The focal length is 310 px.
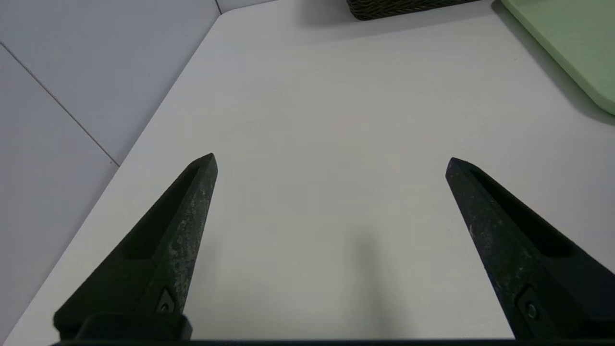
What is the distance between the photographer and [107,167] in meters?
0.31

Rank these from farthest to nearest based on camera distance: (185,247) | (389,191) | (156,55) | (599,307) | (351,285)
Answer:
(156,55)
(389,191)
(351,285)
(185,247)
(599,307)

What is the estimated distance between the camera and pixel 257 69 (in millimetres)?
396

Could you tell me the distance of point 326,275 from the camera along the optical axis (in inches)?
7.50

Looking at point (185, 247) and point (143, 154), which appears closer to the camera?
point (185, 247)

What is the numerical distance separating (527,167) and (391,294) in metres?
0.13

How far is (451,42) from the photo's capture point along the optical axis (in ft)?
1.11

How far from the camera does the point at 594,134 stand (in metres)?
0.22

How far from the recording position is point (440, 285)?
17.2cm

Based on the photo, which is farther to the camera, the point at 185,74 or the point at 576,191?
the point at 185,74

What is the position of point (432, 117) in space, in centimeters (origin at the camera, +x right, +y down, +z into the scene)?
(10.7, -5.0, 26.5)

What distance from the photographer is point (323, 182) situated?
0.24m

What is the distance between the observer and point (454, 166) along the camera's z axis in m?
0.12

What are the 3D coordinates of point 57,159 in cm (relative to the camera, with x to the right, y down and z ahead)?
(-20.8, -1.3, 25.5)

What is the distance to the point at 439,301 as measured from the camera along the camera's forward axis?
6.55 inches

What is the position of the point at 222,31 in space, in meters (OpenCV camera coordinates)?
(-0.143, -0.242, 0.520)

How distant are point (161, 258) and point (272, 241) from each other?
0.14 m

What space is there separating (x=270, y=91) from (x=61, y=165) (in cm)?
20.9

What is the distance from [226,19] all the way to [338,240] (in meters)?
0.51

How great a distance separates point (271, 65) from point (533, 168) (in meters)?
0.30

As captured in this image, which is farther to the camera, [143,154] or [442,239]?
[143,154]

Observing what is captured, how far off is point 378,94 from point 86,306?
28.7 cm

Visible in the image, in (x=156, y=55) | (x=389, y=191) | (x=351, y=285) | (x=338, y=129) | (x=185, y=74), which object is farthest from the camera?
(x=185, y=74)
